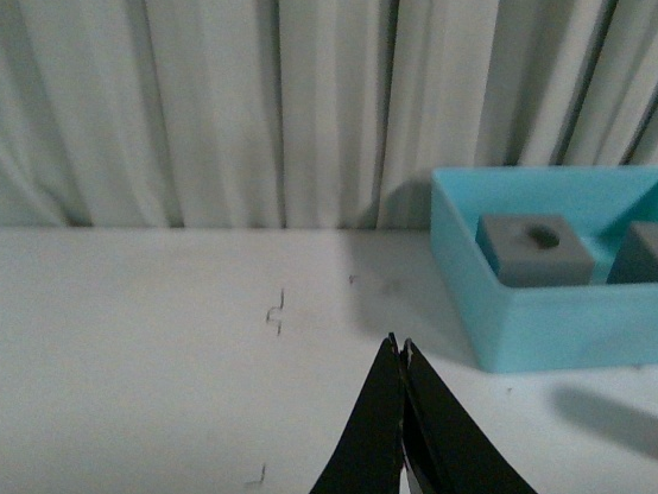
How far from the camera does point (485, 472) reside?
0.06 meters

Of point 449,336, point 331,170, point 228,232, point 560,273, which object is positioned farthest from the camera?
point 228,232

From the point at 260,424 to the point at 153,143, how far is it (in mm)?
360

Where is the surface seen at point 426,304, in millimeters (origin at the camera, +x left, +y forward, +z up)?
(-106, 509, -62)

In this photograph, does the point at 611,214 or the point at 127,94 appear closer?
the point at 127,94

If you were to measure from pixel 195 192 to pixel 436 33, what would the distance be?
1.107 feet

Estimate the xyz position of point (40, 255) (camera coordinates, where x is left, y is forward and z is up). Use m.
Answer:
(0.348, 0.581, -0.011)

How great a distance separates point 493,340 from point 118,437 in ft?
1.04

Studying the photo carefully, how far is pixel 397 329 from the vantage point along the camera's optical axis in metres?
0.48

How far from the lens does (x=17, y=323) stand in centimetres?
48.7

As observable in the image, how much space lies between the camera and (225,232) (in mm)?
633

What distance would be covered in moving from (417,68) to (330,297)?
261 millimetres

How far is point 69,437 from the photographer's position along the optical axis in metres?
0.38

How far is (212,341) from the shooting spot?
1.529ft

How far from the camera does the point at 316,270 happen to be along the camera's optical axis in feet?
1.84

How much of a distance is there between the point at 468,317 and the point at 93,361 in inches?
14.05

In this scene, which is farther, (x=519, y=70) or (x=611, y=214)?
(x=611, y=214)

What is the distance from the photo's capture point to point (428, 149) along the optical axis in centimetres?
55.6

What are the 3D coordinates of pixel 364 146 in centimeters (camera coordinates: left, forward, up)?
(-4.2, 56.2, 11.9)

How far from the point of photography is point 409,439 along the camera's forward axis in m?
0.08

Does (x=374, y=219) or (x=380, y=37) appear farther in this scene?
(x=374, y=219)

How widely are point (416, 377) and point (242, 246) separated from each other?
1.750 ft

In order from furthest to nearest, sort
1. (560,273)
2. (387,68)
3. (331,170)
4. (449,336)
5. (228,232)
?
(228,232)
(331,170)
(387,68)
(449,336)
(560,273)
